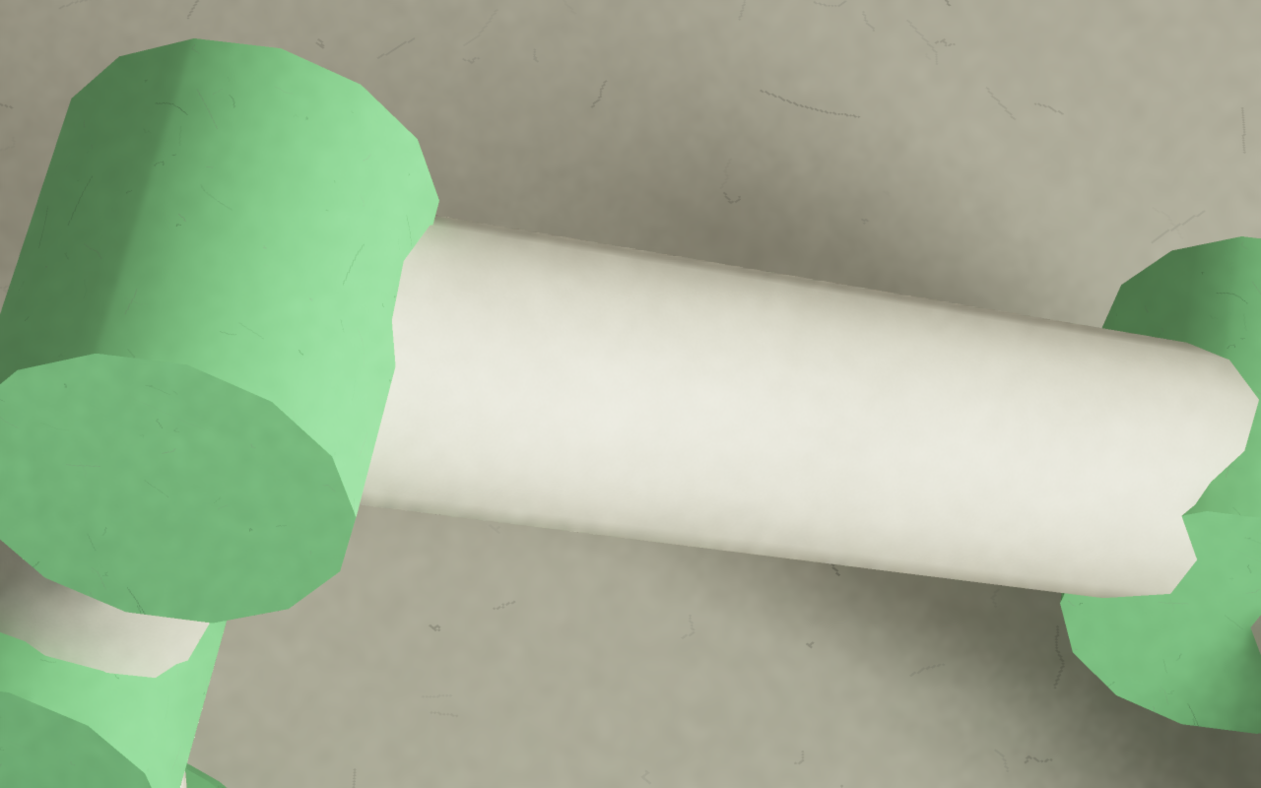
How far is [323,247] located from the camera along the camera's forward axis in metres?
1.237

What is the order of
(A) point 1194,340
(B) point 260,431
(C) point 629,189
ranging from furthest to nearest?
(C) point 629,189 > (A) point 1194,340 > (B) point 260,431

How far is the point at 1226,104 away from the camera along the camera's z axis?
170.8 centimetres

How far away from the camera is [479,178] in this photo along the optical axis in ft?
5.526

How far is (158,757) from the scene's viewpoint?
1.325m

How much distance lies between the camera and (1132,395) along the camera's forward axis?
1417 millimetres

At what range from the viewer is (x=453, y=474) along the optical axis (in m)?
1.286

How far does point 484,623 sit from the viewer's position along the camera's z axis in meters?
1.566

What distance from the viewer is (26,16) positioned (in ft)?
5.678

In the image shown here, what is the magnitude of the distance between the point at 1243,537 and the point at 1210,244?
4.00 inches

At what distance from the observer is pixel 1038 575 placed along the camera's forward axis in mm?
1420

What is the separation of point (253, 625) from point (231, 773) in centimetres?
5.4

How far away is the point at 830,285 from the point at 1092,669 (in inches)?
6.35

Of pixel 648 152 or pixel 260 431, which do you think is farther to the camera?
pixel 648 152

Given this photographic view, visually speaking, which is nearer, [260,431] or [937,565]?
[260,431]

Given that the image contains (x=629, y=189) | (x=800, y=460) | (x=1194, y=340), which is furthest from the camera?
(x=629, y=189)

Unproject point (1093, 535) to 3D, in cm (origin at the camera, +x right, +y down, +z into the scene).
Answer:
(12.1, 3.7, 141.2)

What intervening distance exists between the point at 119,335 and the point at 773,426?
7.81 inches

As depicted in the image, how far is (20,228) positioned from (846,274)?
25.6cm

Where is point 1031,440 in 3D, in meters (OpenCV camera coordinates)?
(0.103, 0.012, 1.389)

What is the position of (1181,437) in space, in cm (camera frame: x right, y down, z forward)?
(14.5, 1.2, 142.3)

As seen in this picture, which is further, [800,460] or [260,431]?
[800,460]

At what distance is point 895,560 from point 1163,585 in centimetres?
9.3
